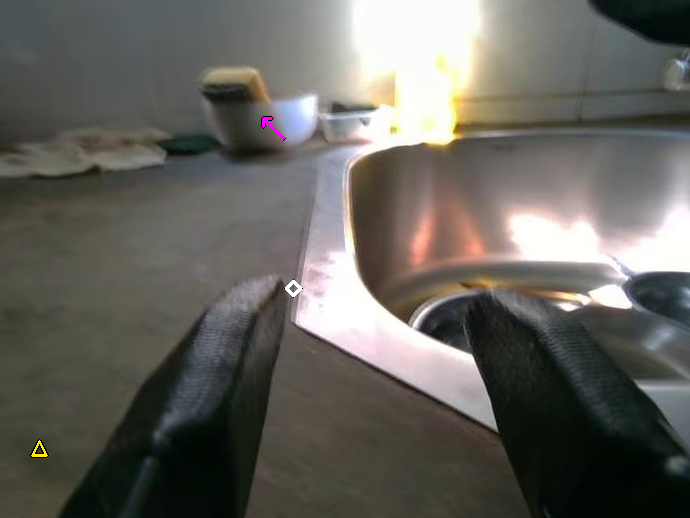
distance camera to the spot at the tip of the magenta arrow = 49 centimetres
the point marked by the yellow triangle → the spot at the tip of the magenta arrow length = 42 centimetres
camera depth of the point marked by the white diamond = 21 centimetres
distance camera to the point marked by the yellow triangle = 13 centimetres
